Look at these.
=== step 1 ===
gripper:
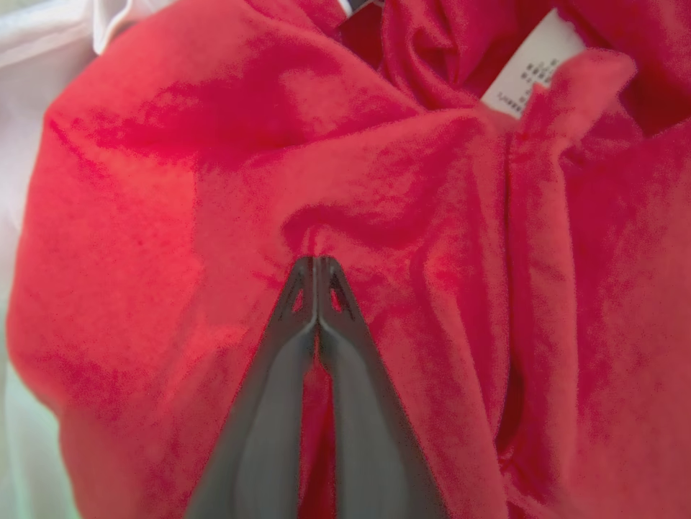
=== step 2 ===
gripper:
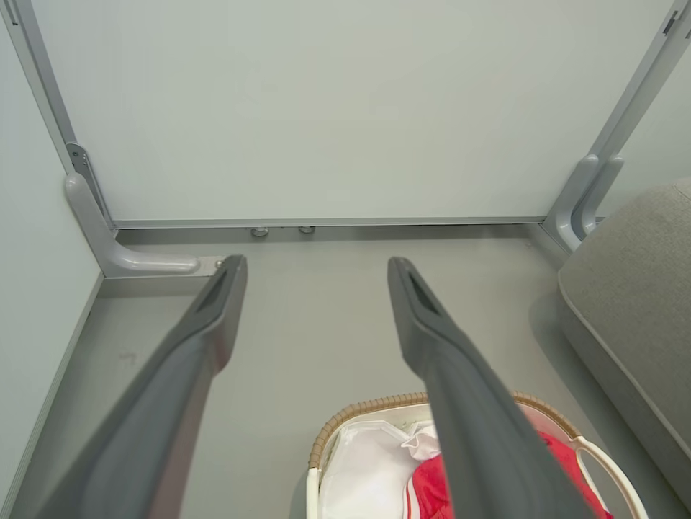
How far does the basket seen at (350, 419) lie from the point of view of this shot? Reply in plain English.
Maybe 37.1 cm.
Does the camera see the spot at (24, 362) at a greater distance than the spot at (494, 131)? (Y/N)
N.
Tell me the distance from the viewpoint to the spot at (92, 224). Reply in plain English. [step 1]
Looks like 8.7 cm.
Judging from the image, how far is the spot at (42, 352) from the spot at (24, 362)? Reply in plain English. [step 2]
My estimate is 3.1 cm.
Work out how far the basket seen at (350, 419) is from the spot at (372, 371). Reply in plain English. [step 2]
roughly 20.5 cm
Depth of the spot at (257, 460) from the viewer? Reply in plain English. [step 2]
Estimated at 45.3 cm.
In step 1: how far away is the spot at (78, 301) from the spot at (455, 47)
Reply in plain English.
It comes to 12.8 cm.
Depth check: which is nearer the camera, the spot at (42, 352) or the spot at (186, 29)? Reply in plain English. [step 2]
The spot at (42, 352) is closest.
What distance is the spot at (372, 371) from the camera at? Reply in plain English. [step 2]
Depth: 57.2 cm.
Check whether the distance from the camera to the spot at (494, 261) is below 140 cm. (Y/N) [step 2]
Y.
